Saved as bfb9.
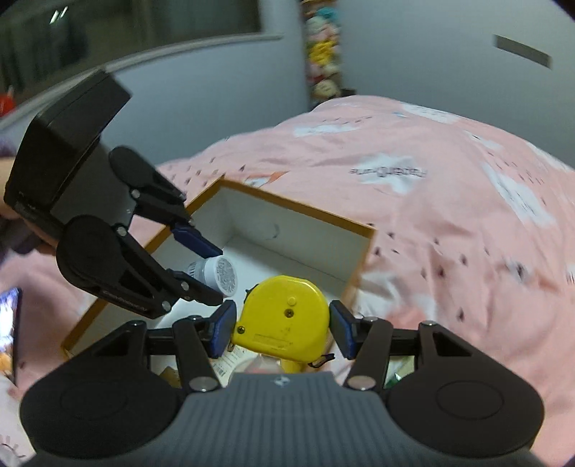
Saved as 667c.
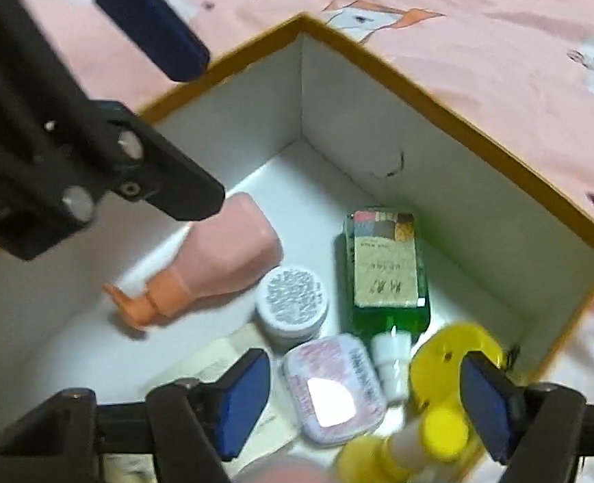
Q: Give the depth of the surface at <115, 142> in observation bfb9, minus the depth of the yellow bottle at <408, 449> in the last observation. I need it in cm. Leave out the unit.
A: 84.6
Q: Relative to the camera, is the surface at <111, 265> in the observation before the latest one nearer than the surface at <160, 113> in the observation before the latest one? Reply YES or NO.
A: YES
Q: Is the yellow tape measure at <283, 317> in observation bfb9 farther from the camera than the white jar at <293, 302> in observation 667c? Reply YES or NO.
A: NO
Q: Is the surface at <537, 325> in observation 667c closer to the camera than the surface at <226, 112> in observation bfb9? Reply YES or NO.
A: YES
